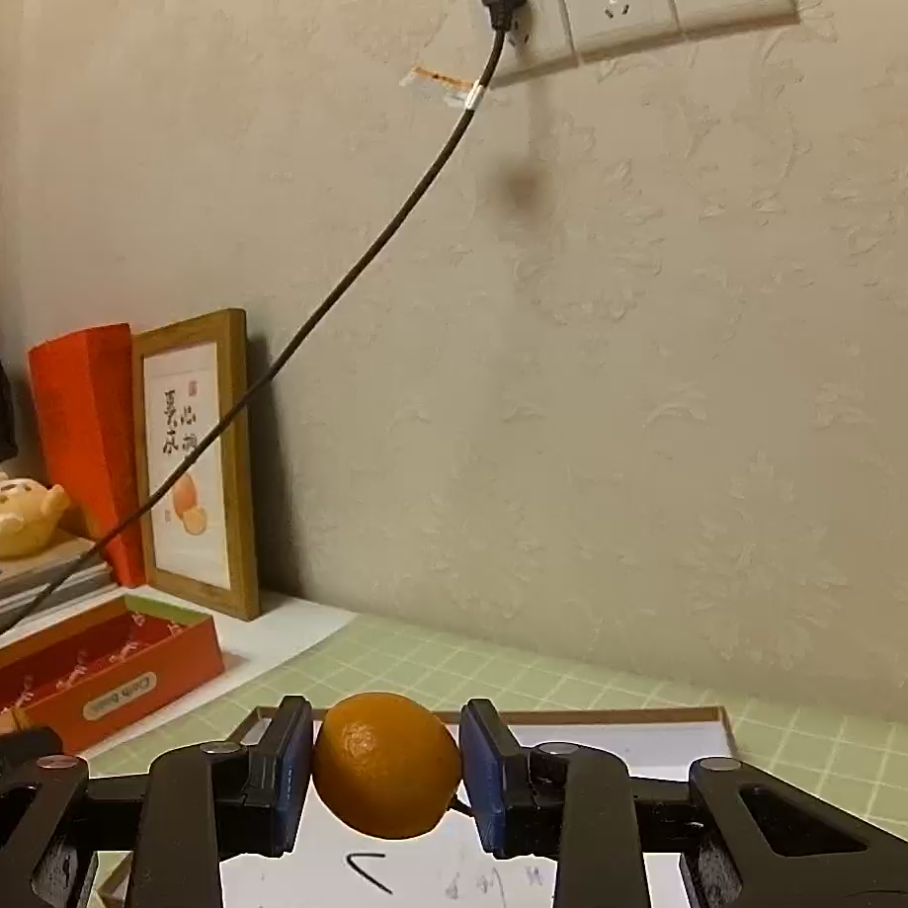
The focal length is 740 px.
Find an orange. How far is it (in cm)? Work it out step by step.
Location: (385, 763)
Edge pixels: (355, 829), (413, 701)
Span in pixels = √((413 - 355)² + (829 - 701)²) = 141 px
True span ≈ 2.6 cm
Distance from the camera = focal length × true span / span in pixels = 740 × 2.6 / 141 = 13.6 cm
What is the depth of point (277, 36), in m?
0.639
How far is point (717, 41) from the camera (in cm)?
38.4
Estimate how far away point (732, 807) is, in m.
0.077
